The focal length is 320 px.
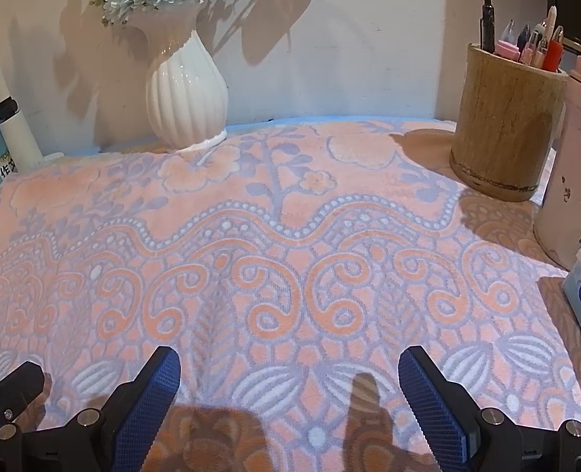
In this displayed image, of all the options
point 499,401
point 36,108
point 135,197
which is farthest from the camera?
point 36,108

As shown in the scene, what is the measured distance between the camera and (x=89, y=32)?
30.7 centimetres

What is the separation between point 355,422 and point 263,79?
382mm

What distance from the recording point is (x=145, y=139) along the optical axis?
0.402m

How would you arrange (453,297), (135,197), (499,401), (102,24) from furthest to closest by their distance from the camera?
(102,24), (135,197), (453,297), (499,401)

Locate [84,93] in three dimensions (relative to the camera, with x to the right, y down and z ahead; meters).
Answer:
(-0.300, -0.219, 0.367)

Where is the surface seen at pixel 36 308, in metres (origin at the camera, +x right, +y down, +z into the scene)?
(-0.186, 0.048, 0.175)

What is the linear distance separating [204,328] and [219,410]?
47mm

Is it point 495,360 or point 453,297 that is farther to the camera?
point 453,297

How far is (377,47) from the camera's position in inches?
13.21

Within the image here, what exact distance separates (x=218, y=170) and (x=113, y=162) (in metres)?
0.156

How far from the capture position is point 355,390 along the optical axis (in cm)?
12.9

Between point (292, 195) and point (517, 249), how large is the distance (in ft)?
0.566

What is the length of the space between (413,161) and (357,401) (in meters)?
0.219

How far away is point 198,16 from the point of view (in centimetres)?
31.3

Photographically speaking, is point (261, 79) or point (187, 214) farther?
point (261, 79)

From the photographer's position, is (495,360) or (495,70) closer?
(495,360)

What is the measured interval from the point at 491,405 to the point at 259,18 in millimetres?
417

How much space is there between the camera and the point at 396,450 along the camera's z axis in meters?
0.106

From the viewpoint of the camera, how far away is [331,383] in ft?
0.437

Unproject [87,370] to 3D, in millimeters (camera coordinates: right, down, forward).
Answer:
(-113, 72, 140)

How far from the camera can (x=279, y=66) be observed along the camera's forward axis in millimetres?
360

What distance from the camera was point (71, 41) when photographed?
0.310 meters
